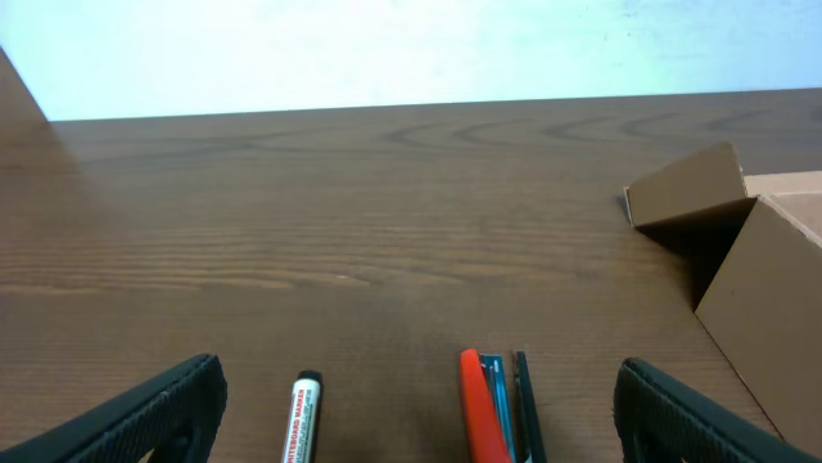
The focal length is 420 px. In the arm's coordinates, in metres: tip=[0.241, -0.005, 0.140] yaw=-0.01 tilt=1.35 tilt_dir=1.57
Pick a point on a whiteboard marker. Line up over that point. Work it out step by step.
Whiteboard marker: pixel (303, 416)
Going straight down, the gripper lands: below the image
Gap right in the image ≈ -0.068 m
Gap up in the image ≈ 0.064 m
Image right, in the arm's axes = (cos(yaw), sin(yaw)) = (cos(-0.01), sin(-0.01)) = (1.000, -0.010)
Image up, in the arm's axes = (-sin(yaw), cos(yaw)) = (0.010, 1.000)
Move = gap right × image right + gap up × image up = -0.068 × (1.000, -0.010) + 0.064 × (0.010, 1.000) = (-0.067, 0.065) m
Target = tip + move = (0.241, -0.005) + (-0.067, 0.065) = (0.174, 0.060) m
Length of the move = √((-0.067)² + 0.065²) = 0.093 m
Lined up before the move (within 0.02 m)? 0.093 ≥ 0.02, so no
